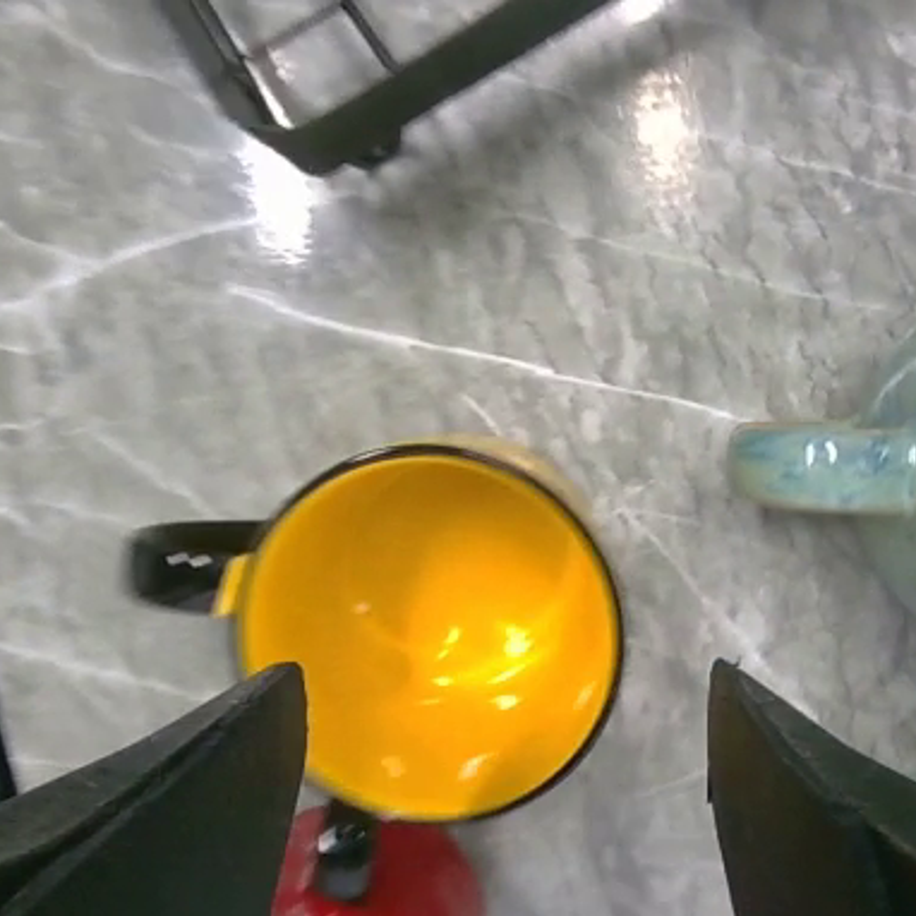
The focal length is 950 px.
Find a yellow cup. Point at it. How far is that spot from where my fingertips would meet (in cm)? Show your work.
Where the fingertips would meet: at (499, 687), depth: about 14.9 cm
Yellow cup: at (432, 581), depth: about 29.0 cm
Forward = object depth - fingertip depth = 29.0 - 14.9 = 14.1 cm
Right of the fingertips: about -2.6 cm
Down from the fingertips: about -1.5 cm
Total distance = sqrt(forward^2 + right^2 + down^2) = sqrt(14.1^2 + (-2.6)^2 + (-1.5)^2) = 14.4 cm
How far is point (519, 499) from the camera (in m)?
0.269
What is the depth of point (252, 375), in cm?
28.3
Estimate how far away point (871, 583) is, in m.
0.292
